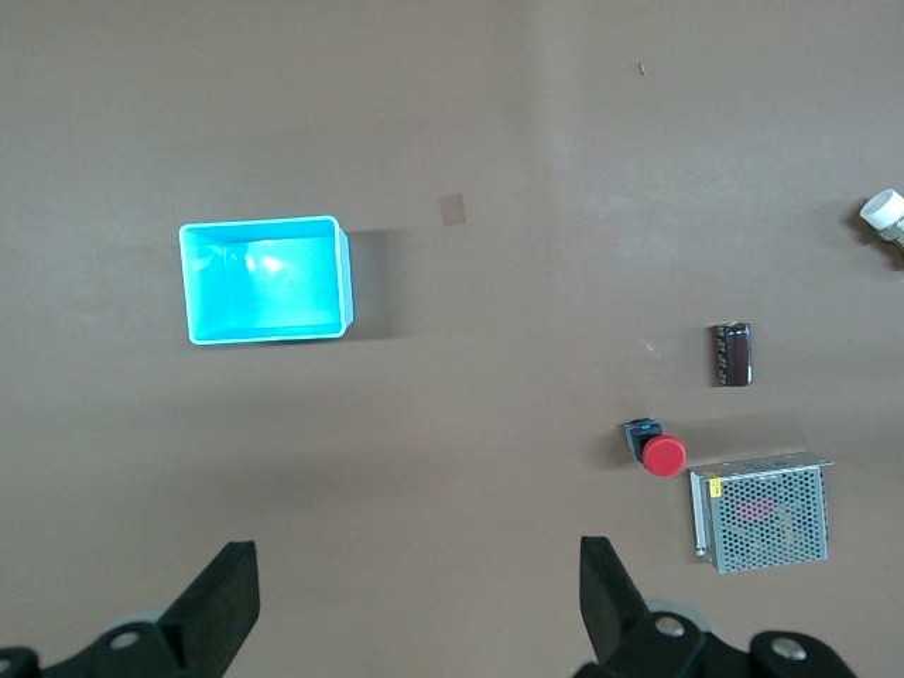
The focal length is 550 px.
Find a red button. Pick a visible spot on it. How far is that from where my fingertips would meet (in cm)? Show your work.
Where the fingertips would meet: pixel (422, 552), depth ≈ 16.4 cm
Red button: pixel (664, 451), depth ≈ 49.2 cm
Forward = object depth - fingertip depth = 49.2 - 16.4 = 32.8 cm
Right of the fingertips ≈ 19.8 cm
Down from the fingertips ≈ 3.3 cm
Straight-line distance = √(forward² + right² + down²) = √(32.8² + 19.8² + 3.3²) = 38.5 cm
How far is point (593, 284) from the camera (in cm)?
55.5
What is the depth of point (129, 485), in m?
0.58
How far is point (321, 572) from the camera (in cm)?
58.8
